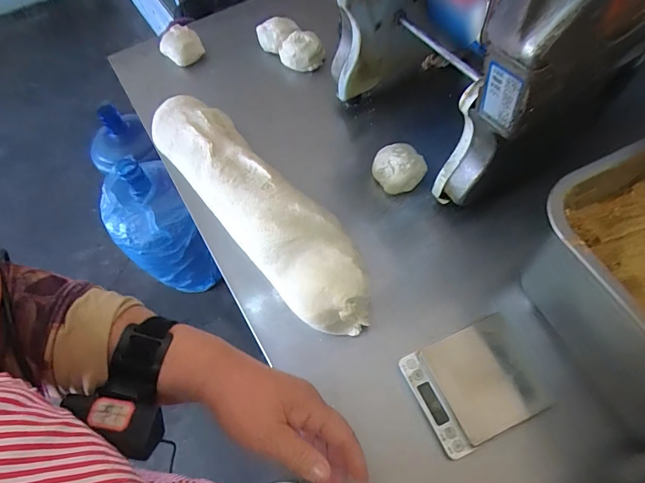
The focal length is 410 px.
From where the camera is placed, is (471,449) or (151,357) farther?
(471,449)

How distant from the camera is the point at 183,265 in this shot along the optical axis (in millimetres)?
1229

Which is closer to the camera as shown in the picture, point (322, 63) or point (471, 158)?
point (471, 158)

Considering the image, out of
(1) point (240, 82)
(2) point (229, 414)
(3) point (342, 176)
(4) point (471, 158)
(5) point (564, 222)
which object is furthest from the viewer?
(1) point (240, 82)

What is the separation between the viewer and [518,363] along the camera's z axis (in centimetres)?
42.4

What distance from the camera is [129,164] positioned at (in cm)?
104.9

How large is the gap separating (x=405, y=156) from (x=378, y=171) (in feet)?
0.129

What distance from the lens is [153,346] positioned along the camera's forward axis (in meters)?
0.308

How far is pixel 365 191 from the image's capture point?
0.580 meters

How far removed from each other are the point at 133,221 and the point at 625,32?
1.026 metres

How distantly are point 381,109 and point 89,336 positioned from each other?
52.4cm

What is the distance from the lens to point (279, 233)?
465 mm

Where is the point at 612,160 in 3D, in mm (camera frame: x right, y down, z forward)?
(271, -75, 382)

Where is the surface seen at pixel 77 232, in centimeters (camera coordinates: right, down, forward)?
(-95.9, -3.7, 160.0)

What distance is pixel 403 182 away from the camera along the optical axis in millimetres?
538

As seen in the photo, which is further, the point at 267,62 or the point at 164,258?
the point at 164,258

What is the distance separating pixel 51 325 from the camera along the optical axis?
293 mm

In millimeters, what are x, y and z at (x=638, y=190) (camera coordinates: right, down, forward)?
(329, -53, 426)

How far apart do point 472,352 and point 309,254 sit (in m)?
0.201

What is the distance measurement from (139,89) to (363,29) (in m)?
0.559

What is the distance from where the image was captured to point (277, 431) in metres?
0.292

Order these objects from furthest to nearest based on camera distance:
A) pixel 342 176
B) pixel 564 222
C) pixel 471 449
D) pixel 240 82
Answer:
pixel 240 82 > pixel 342 176 > pixel 471 449 > pixel 564 222

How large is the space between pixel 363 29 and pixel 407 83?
5.70 inches
